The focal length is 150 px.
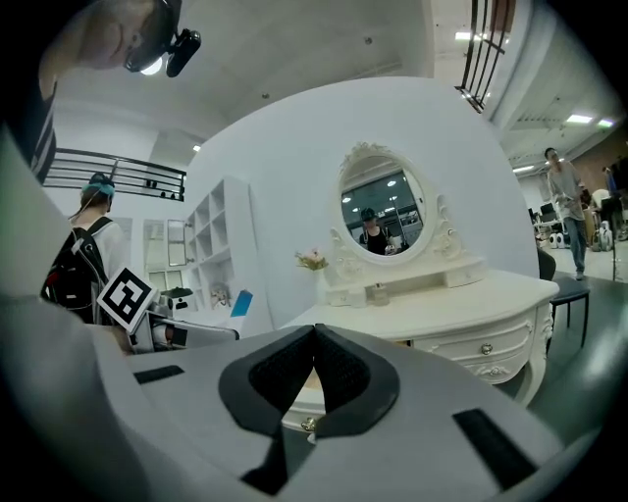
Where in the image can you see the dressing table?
[472,304]

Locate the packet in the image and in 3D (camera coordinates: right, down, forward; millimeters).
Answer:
(241, 302), at (-102, 71, 189)

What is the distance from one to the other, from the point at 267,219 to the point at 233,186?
431mm

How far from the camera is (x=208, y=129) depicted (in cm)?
291.6

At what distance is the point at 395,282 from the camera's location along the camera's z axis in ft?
2.08

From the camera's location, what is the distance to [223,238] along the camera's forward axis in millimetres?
1169

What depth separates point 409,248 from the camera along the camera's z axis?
649mm

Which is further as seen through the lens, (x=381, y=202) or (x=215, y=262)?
(x=215, y=262)

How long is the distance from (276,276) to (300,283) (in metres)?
0.22

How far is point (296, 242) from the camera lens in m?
0.97

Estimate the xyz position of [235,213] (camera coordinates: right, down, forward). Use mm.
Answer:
(-624, -308, 1075)

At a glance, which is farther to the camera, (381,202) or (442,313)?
(381,202)

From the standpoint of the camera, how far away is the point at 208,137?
310.3cm

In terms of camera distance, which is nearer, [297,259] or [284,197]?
[297,259]

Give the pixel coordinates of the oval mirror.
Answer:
(384, 206)

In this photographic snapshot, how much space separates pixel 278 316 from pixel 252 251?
21.49 inches

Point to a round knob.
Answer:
(484,348)

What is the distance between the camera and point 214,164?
1.66 meters

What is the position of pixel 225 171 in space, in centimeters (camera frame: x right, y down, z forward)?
(-107.1, -97.0, 148.7)

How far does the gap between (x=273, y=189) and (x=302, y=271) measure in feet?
2.20

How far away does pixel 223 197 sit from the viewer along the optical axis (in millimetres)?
1176
